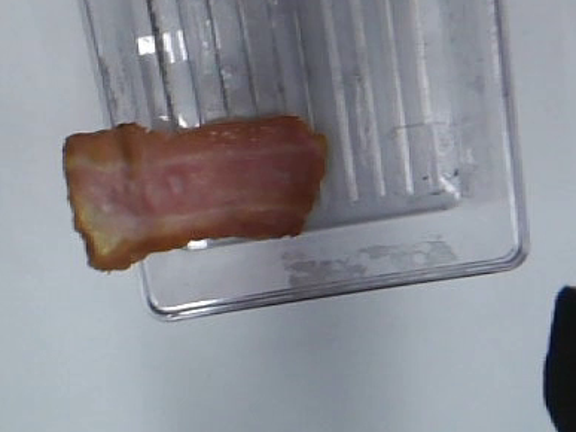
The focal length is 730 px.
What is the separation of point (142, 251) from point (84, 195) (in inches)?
1.48

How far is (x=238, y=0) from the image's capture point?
272 mm

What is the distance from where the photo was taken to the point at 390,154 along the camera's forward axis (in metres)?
0.29

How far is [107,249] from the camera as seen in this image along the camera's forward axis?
0.21m

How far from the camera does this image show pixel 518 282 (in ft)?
1.03

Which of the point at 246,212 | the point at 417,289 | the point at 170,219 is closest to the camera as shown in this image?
the point at 170,219

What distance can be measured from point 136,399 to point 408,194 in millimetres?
141

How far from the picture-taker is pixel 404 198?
0.980 feet

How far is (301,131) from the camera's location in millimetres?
282

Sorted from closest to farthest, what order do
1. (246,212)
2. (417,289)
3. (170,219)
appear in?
(170,219), (246,212), (417,289)

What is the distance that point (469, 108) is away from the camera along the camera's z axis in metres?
0.29

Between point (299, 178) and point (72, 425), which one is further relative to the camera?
point (72, 425)

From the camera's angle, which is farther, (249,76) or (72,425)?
(72,425)

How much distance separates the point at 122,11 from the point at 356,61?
91 mm

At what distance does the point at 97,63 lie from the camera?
27.4 centimetres

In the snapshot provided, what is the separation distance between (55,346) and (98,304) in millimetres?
25

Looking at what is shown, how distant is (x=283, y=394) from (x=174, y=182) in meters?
0.11

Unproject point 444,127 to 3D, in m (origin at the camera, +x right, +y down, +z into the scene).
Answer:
(0.062, -0.035, 0.292)

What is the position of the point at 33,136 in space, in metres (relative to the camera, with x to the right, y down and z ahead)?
(-0.099, -0.031, 0.280)

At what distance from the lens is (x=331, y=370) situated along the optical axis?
31.7 centimetres

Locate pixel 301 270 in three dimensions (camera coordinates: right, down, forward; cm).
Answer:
(0.5, 2.0, 27.0)

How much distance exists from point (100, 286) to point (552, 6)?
8.24 inches

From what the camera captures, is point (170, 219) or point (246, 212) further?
point (246, 212)
